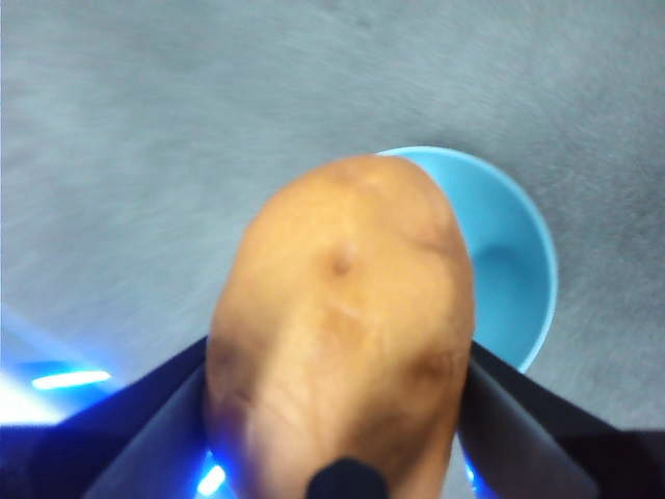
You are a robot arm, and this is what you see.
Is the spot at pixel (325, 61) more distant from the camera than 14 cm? Yes.
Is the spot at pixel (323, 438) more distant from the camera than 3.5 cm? Yes.
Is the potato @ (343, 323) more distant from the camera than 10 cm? No.
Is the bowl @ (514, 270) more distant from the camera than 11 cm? Yes.
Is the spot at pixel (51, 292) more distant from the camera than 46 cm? No.
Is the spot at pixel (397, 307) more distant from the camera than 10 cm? No.
